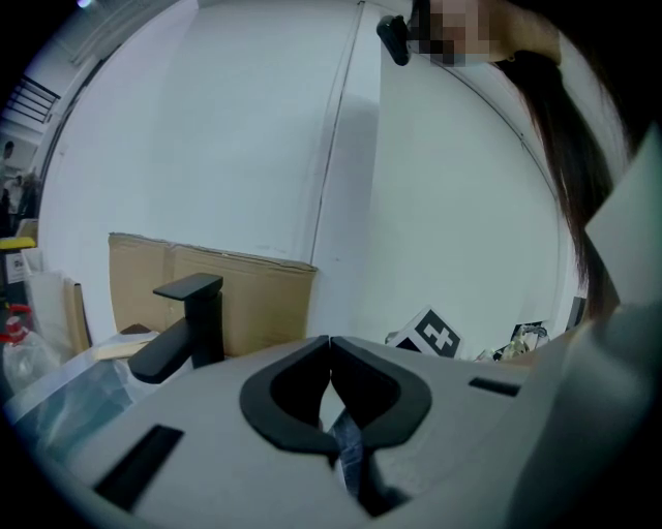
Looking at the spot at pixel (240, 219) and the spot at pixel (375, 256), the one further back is the spot at pixel (375, 256).
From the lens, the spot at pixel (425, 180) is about 0.554 meters away.
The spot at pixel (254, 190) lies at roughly 0.297 meters from the camera.
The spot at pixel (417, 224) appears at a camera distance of 0.560 meters.
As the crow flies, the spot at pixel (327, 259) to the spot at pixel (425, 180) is 0.589 meters.
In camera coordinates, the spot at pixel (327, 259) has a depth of 0.301 meters.
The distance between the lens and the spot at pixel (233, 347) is 0.276 meters.
